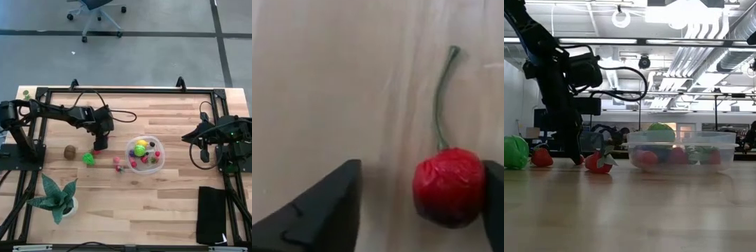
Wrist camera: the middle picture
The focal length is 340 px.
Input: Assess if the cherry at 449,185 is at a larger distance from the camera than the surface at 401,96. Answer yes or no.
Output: No
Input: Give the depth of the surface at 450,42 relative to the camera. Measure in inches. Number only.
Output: 4.3
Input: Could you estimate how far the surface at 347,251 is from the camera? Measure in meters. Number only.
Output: 0.088
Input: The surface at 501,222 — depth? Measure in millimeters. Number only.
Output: 88
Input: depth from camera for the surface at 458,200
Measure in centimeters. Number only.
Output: 9.1
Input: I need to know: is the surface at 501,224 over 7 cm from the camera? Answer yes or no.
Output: Yes
